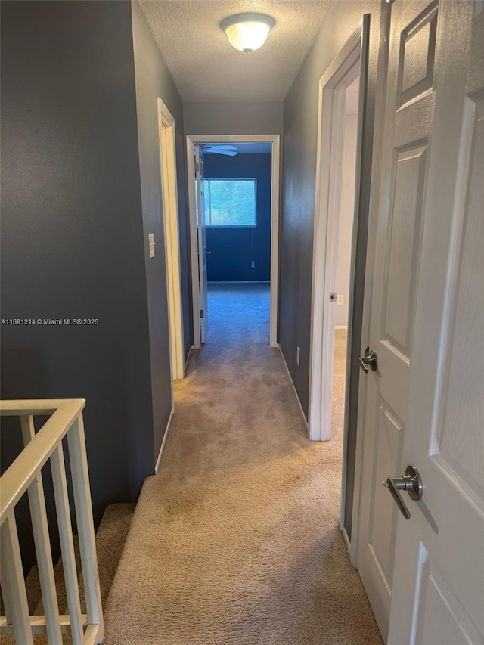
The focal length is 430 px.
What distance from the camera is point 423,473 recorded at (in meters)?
0.82

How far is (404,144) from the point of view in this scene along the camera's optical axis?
1149 mm

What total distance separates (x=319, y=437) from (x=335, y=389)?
0.88 metres

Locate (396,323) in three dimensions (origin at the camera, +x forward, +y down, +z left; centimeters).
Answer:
(125, 0, -45)

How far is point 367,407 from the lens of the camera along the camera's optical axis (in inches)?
61.5

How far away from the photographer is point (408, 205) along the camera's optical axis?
1.15 meters

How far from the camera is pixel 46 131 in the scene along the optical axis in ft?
6.77

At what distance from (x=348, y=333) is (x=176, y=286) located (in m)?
2.06

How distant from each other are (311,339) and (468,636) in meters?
1.95

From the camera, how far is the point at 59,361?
230 cm

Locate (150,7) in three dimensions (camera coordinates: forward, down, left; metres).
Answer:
(2.11, -1.54, 0.45)

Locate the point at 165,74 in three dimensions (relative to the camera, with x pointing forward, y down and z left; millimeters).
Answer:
(2951, -1701, 521)

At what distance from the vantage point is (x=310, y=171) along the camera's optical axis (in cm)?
267

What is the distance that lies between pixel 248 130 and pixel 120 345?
2.75 m

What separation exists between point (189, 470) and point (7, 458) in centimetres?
105

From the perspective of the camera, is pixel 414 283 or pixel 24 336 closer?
pixel 414 283

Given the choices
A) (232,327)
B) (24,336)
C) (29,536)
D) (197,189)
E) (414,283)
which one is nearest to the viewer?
(414,283)

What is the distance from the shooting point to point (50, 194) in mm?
2119

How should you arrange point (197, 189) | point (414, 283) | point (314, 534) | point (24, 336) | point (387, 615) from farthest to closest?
point (197, 189), point (24, 336), point (314, 534), point (387, 615), point (414, 283)

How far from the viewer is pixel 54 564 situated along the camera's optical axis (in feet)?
8.01

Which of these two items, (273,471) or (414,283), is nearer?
(414,283)

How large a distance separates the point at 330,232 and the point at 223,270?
638 cm
